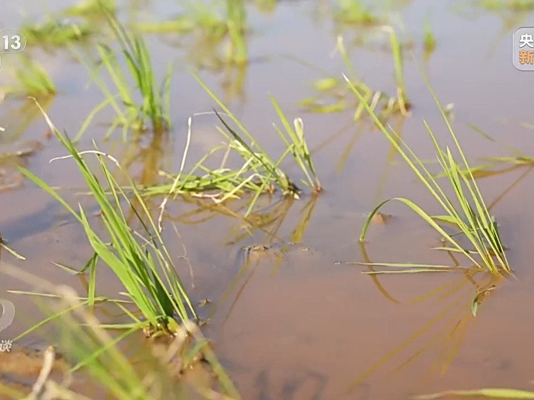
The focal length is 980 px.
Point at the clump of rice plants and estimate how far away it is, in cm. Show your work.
Pixel: (128, 245)
Opposite edges: (38, 104), (175, 331)
Size in pixels = √((175 − 38)² + (331 − 104)²) = 265 px
Actual size ≈ 20.0 cm
Distance = focal length × actual size / size in pixels = 980 × 20.0 / 265 = 74.0 cm
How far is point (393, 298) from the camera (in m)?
0.802
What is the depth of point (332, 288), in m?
0.822
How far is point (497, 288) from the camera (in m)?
0.803
